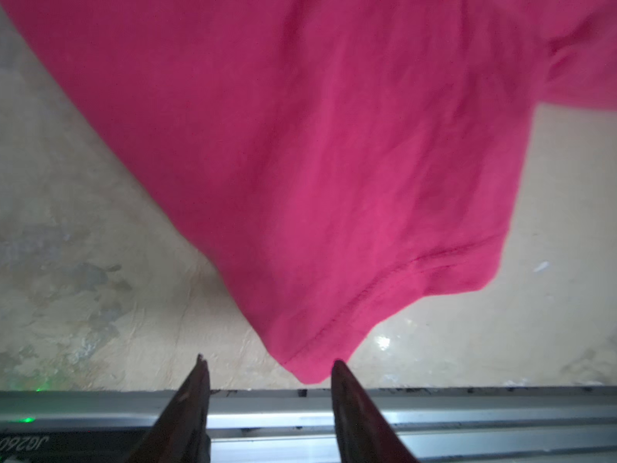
<question>The point at (301, 343) from the point at (0, 317), distance in inches? A rough figure will do. Return JSON.</question>
<answer>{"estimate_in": 5}</answer>
<question>Do you think the point at (236, 147) or the point at (529, 59) is closer to the camera? Return JSON.</question>
<answer>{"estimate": "point at (236, 147)"}</answer>
<question>Using depth, how far is the point at (343, 22) from the point at (529, 59) in inches? A rough figure will do. Return JSON.</question>
<answer>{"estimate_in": 3}</answer>
